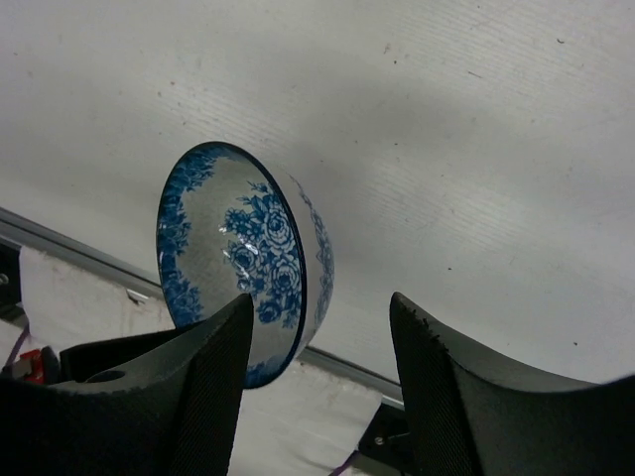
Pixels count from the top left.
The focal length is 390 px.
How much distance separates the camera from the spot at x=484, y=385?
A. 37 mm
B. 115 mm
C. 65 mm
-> C
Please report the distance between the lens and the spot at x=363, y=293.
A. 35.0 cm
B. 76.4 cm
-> A
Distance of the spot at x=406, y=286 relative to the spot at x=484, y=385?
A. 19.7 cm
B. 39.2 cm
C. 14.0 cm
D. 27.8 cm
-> D
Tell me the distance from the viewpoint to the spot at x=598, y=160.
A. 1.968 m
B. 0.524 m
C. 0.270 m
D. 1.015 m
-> C
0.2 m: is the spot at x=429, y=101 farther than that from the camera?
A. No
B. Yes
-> B
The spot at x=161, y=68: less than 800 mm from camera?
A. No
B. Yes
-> B
